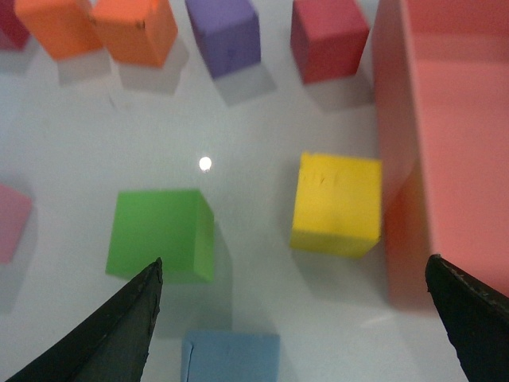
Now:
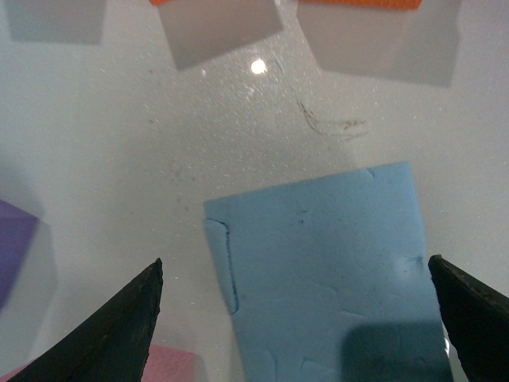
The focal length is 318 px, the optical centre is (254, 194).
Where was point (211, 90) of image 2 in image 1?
[73, 93]
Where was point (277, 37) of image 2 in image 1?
[106, 75]
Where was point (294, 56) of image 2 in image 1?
[111, 83]
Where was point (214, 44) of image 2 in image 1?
[79, 77]
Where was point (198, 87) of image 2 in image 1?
[68, 92]
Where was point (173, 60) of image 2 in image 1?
[59, 82]
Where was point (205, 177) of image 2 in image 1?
[61, 127]
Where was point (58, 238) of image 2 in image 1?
out of view
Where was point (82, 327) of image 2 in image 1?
on the gripper
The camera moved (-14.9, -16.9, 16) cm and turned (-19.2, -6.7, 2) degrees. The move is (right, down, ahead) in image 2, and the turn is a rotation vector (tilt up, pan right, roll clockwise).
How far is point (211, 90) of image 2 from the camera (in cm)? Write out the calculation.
In image 1: (73, 93)
Lens distortion: small
With the camera's turn undone = (73, 93) rotated by (19.2, 6.7, -2) degrees = (87, -25)
Parallax in x = 87 − 211 = -124 px
Pixels from centre = 87 − 254 = -167 px
Depth = (focal length × move right − pixels from centre × move ahead) ÷ parallax = (318 × (-14.9) − (-167) × 16) ÷ (-124) = (-4738.2 − (-2672)) ÷ (-124) = -2066.2 ÷ (-124) = 16.7 cm
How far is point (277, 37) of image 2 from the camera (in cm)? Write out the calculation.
In image 1: (106, 75)
Lens distortion: small
With the camera's turn undone = (106, 75) rotated by (19.2, 6.7, -2) degrees = (118, -53)
Parallax in x = 118 − 277 = -159 px
Pixels from centre = 118 − 254 = -136 px
Depth = (focal length × move right − pixels from centre × move ahead) ÷ parallax = (318 × (-14.9) − (-136) × 16) ÷ (-159) = (-4738.2 − (-2176)) ÷ (-159) = -2562.2 ÷ (-159) = 16.1 cm
